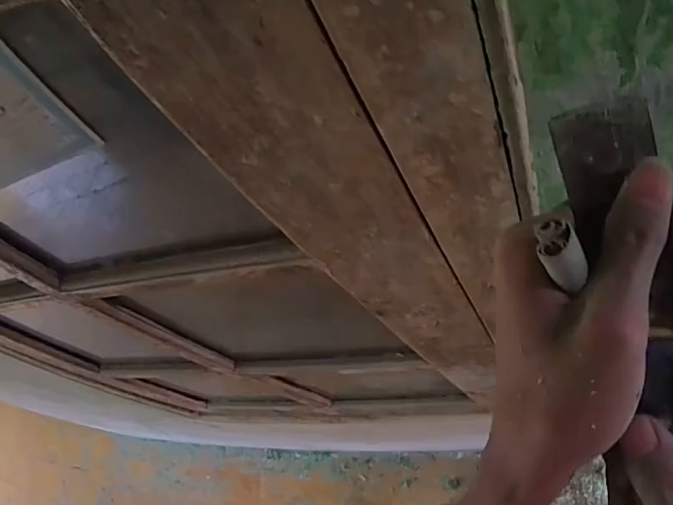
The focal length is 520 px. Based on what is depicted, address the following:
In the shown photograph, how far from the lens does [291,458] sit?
1.835m

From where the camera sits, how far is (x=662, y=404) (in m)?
0.158

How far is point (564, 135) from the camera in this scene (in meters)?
0.166

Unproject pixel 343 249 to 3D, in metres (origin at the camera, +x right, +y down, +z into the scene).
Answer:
(0.004, -0.002, 0.305)

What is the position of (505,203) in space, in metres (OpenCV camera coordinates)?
(0.077, -0.023, 0.230)

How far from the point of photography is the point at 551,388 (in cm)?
15.4

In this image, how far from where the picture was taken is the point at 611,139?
0.524 ft

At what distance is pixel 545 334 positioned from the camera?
0.513 ft

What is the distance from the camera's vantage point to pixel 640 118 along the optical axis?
155 mm

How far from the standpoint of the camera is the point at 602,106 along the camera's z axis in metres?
0.159

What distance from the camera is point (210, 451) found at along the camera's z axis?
2018 millimetres
